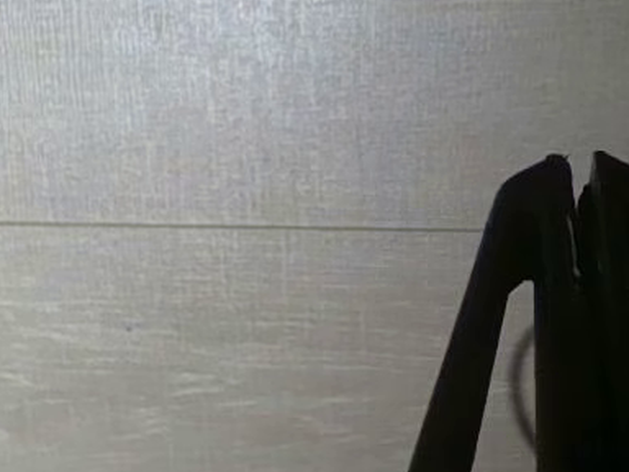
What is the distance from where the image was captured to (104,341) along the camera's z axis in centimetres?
56.7

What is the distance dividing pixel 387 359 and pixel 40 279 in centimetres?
17.8

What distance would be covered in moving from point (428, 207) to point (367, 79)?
0.222 feet

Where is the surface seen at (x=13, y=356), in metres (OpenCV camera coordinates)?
(-0.150, 0.061, 0.579)

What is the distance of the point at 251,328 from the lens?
0.551m

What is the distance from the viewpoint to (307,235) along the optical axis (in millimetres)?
529

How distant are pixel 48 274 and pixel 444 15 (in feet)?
0.774

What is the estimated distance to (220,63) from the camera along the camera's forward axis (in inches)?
20.05

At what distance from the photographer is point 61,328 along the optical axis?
0.569 m

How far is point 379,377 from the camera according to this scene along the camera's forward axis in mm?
547

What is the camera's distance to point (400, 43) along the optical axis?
49.2cm

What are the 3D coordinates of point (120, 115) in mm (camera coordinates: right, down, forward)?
(-89, -58, 526)

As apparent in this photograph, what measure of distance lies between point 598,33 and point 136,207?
0.236 metres

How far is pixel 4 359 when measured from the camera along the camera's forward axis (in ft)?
1.904

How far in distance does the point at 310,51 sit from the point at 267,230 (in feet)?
0.296

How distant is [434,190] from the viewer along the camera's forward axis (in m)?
0.511

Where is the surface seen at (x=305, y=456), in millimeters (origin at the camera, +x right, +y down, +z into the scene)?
(-3, 115, 571)

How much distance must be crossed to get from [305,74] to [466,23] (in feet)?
0.257
